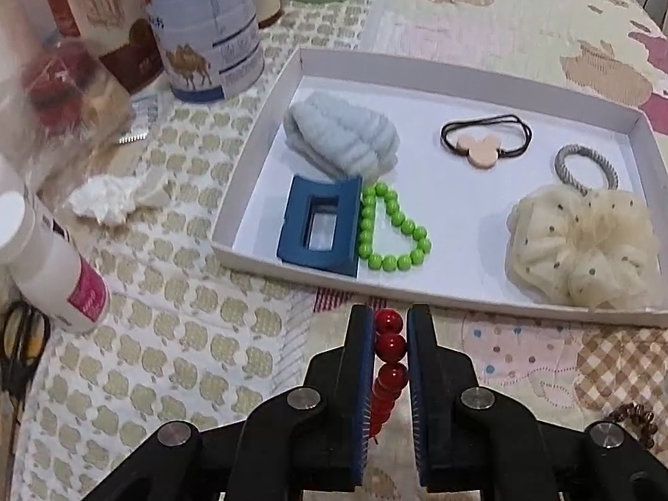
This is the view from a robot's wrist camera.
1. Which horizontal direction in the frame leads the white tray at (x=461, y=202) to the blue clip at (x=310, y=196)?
Left
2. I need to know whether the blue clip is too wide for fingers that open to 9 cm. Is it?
No
